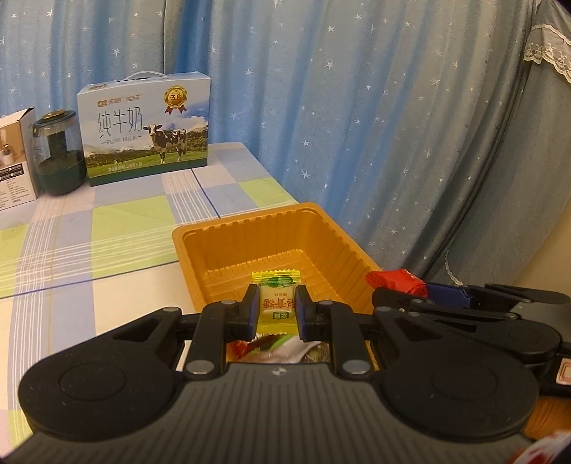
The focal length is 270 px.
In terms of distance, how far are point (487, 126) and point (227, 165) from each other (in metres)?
1.053

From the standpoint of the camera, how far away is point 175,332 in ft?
0.278

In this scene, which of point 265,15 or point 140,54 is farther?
point 265,15

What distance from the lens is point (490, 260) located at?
827mm

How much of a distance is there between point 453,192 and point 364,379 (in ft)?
4.132

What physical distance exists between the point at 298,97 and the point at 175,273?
619 millimetres

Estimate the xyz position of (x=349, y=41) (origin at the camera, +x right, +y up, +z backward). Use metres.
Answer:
(0.202, 0.529, -0.612)

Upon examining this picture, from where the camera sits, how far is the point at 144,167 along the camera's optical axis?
1.658 ft

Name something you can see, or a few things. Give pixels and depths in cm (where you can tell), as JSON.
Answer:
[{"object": "small yellow wrapped candy", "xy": [277, 302], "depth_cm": 14.2}, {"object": "red snack", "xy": [396, 280], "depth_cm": 18.5}, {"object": "dark glass jar", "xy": [59, 153]}, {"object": "orange plastic tray", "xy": [228, 232], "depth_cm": 34.2}, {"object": "milk carton box", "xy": [146, 132], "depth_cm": 46.7}]

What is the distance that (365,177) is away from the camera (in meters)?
1.012

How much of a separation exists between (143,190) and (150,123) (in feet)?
0.444

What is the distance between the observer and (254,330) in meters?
0.097

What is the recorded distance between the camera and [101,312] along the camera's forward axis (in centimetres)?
26.5

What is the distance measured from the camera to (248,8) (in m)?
0.525

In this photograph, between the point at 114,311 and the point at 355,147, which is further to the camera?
the point at 355,147

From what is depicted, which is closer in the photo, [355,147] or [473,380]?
[473,380]

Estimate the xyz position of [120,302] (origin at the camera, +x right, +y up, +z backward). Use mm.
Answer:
(-199, -95, -283)

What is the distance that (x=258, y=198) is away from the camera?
50.7cm
